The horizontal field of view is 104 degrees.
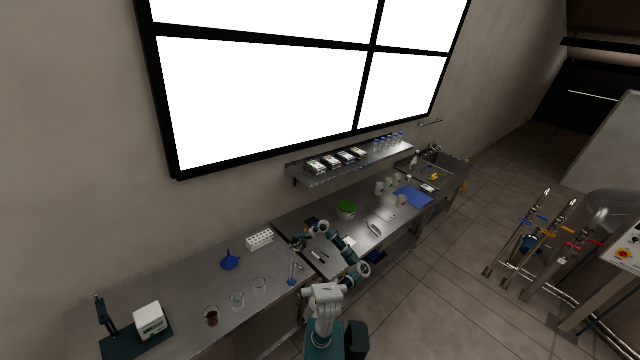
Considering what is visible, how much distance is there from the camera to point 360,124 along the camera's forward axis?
2.349 metres

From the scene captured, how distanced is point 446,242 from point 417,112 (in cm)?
181.6

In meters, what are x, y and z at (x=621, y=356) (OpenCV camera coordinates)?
(2.872, 1.681, 2.394)

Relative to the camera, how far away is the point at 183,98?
1.225 m

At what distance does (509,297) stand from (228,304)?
305.0 cm

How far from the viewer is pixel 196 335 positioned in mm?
1267

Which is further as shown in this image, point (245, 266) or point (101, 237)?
point (245, 266)

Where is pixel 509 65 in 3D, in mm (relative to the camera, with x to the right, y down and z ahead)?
(3656, -2209, 4849)

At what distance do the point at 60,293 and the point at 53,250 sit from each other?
0.280 metres

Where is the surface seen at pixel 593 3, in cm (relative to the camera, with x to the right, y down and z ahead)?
(576.3, -371.9, 529.5)

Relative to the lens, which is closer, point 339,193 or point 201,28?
point 201,28

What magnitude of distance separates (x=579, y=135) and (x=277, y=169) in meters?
13.005

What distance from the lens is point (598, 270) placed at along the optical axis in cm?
260.8

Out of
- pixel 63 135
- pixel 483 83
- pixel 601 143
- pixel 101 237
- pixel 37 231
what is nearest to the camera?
pixel 63 135

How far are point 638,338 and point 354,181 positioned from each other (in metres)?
2.934

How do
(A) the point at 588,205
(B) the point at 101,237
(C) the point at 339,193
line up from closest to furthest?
1. (B) the point at 101,237
2. (C) the point at 339,193
3. (A) the point at 588,205

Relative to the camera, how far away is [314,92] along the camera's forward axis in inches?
70.05

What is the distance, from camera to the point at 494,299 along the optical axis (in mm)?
2768

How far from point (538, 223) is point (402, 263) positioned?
9.385 ft

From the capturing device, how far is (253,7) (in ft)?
4.094

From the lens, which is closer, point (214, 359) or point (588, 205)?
point (214, 359)

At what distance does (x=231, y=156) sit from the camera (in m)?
1.561

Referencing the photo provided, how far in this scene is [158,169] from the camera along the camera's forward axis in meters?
1.312
